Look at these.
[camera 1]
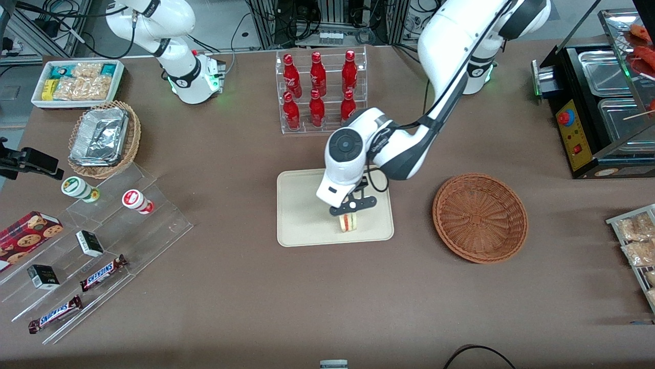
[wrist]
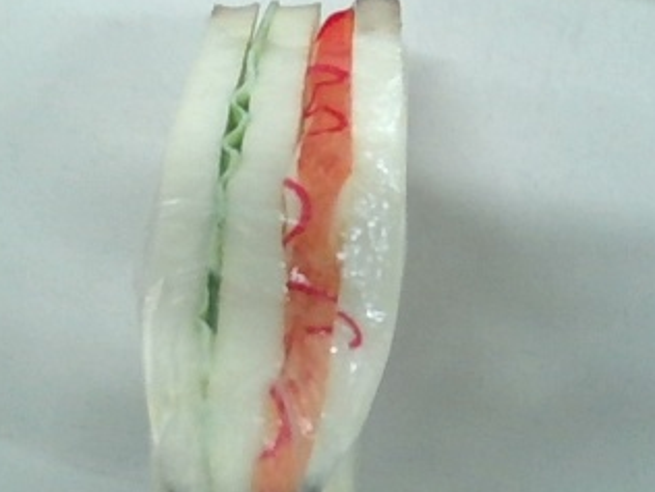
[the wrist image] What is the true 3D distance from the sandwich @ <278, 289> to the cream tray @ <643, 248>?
151 mm

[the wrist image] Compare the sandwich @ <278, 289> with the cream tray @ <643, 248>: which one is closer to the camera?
The sandwich

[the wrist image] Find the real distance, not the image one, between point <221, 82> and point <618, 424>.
181 mm

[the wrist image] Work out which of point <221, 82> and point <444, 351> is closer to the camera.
Point <221, 82>

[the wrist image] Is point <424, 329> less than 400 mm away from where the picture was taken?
Yes

